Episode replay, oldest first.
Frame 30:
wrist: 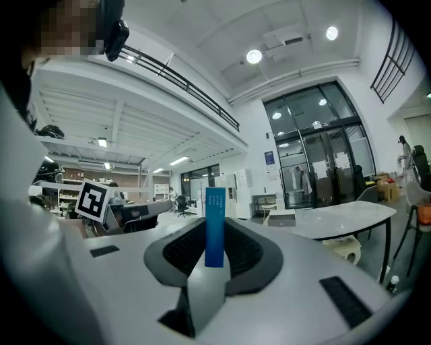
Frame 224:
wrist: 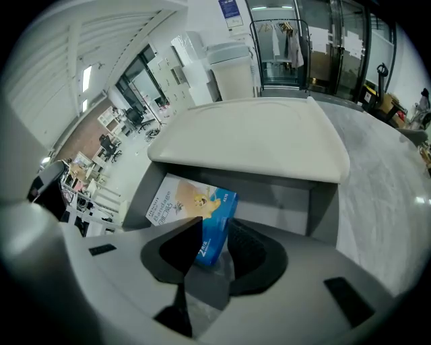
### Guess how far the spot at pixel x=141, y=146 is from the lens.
2.83 meters

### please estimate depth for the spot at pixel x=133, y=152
2.84 meters

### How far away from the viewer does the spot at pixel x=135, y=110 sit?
3.47 meters

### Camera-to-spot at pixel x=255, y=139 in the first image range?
3.53 meters

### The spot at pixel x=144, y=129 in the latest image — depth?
3.56 meters

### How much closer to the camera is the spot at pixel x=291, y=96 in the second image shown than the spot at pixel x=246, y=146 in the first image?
2.14 meters

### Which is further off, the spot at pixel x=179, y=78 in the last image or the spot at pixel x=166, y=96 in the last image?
the spot at pixel x=166, y=96 in the last image

